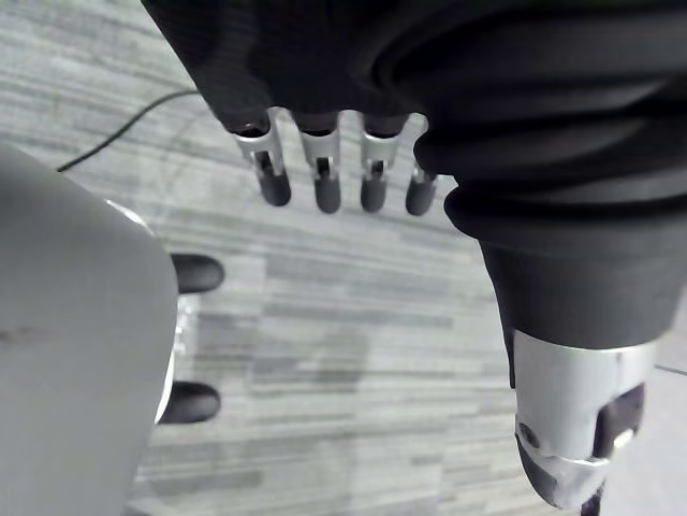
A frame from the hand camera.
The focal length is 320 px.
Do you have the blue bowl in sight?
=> No.
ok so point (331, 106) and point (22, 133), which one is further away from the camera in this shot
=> Point (22, 133) is more distant.
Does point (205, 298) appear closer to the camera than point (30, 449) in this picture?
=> No.
